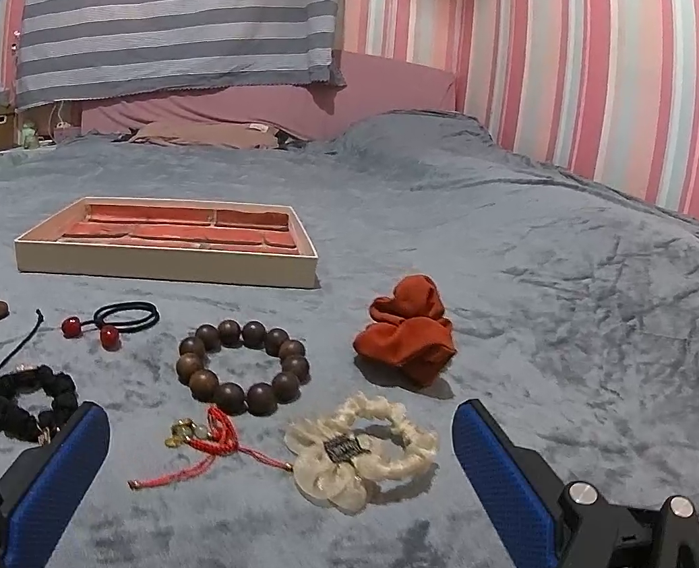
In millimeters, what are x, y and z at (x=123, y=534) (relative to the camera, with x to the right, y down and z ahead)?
(-95, 112, 139)

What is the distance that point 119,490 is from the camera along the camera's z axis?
16.2cm

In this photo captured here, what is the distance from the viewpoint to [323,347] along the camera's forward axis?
327 millimetres

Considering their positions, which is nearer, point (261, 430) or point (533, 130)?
point (261, 430)

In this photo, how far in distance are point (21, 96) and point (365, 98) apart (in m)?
1.863

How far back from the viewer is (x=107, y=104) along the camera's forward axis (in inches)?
67.92

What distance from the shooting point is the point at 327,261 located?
52.1 centimetres

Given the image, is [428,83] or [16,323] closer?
[16,323]

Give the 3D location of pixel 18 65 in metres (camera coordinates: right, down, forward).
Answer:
(-1.706, -1.219, 1.473)

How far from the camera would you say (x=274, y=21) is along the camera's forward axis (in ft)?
5.746

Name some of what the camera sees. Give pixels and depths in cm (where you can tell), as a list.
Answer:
- pink striped wall [648, 96]
- cream flower scrunchie [362, 453]: 21.4 cm
- wooden bead bracelet [244, 365]
- red-bead hair tie [116, 321]
- red cord charm [210, 440]
- orange scrunchie [409, 338]: 29.4 cm

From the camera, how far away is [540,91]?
1447mm

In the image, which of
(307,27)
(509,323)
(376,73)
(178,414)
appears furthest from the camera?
(376,73)

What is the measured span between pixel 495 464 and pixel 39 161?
1424mm

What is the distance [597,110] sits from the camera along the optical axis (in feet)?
3.794

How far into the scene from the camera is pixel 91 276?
1.194 feet

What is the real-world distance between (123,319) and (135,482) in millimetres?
173

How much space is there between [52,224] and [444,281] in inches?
19.51
